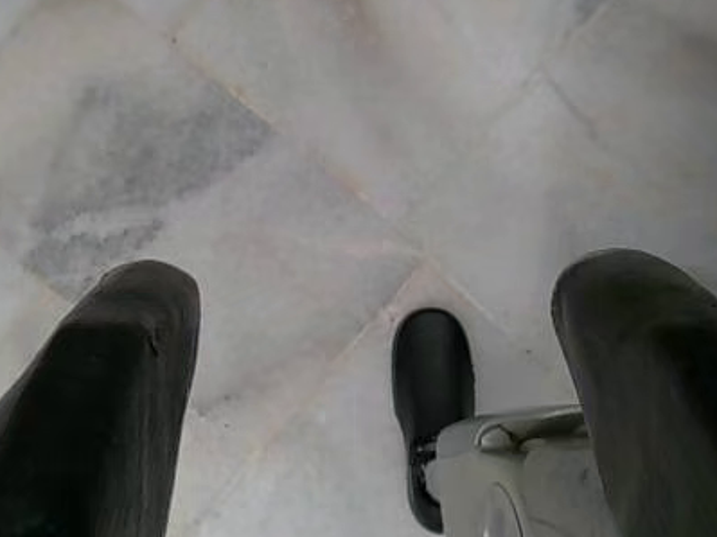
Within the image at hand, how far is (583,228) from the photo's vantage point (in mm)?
650

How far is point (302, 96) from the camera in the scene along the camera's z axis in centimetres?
65.0

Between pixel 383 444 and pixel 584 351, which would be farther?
pixel 383 444

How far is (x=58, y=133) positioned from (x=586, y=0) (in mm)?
488

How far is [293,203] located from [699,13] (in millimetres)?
394

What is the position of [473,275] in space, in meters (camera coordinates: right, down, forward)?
(0.102, 0.006, 0.652)

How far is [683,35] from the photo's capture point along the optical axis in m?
0.644

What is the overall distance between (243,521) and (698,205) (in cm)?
49.1

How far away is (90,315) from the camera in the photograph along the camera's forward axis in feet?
0.256

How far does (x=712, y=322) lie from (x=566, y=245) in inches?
23.17

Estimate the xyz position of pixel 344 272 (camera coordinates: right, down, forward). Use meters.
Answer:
(-0.012, 0.003, 0.654)

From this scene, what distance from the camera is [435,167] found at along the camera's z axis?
2.132 feet

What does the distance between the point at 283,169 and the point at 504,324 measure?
239 mm

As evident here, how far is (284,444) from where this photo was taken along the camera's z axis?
659 mm

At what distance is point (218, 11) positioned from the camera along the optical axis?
2.129ft

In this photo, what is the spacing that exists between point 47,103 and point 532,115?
17.25 inches

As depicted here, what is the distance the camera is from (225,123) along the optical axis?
0.652m

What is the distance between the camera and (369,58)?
0.648m

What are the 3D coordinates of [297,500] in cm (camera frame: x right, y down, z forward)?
(-5.4, 20.8, 65.9)

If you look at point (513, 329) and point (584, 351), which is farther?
point (513, 329)
